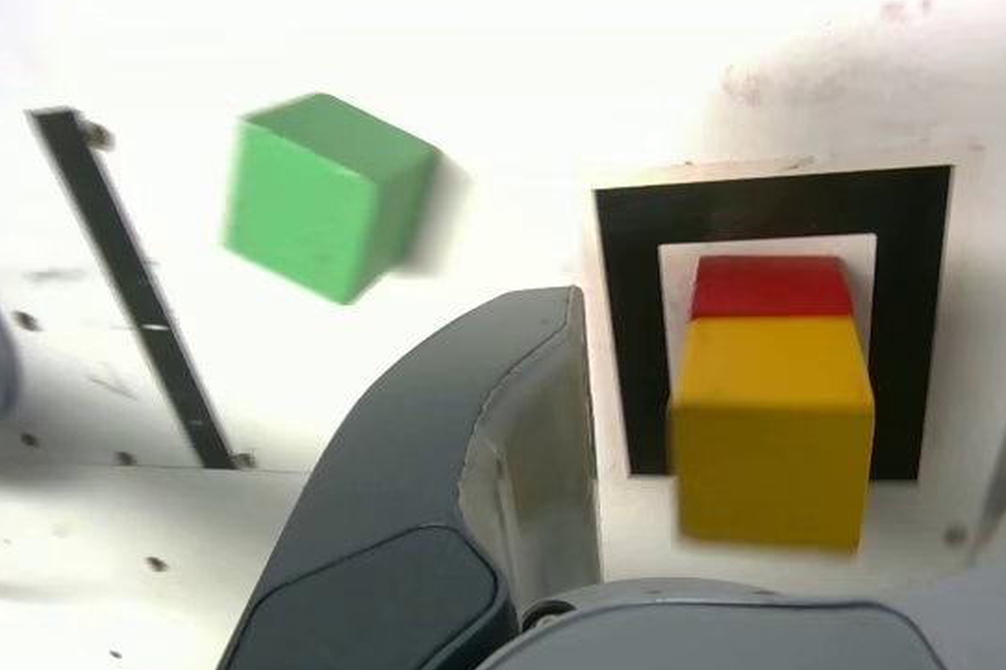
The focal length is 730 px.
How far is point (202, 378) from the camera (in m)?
0.286
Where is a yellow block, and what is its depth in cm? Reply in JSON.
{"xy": [769, 434], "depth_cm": 15.1}
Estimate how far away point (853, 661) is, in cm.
5.5
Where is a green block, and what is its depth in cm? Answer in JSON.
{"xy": [325, 197], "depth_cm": 19.0}
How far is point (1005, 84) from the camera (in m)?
0.178
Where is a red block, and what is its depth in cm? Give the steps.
Pixel: (769, 284)
Endpoints: (693, 287), (848, 285)
Size in pixels = √((848 − 693)² + (287 − 285)²) = 155 px
Real size ≈ 4.1 cm
Depth = focal length × real size / size in pixels = 730 × 4.1 / 155 = 19.3 cm
